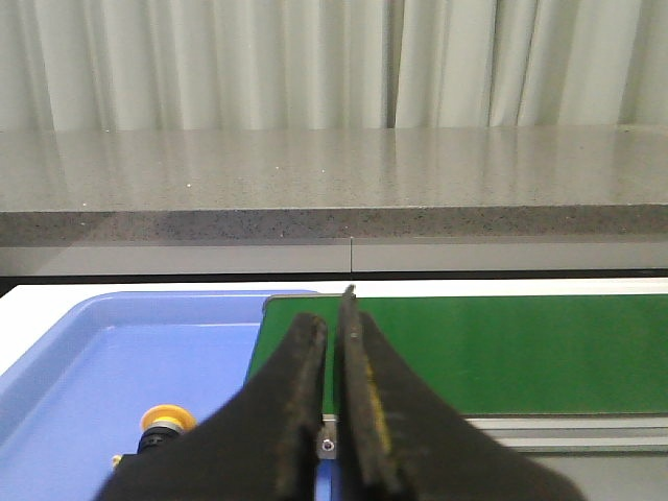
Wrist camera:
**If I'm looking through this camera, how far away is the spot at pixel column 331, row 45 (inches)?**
43.4 inches

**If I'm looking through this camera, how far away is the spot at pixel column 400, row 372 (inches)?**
3.5 inches

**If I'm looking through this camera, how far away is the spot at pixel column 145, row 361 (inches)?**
18.7 inches

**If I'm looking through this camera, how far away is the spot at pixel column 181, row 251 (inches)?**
24.6 inches

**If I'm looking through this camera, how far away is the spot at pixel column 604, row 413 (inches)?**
11.9 inches

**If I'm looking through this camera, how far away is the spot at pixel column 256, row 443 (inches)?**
2.6 inches

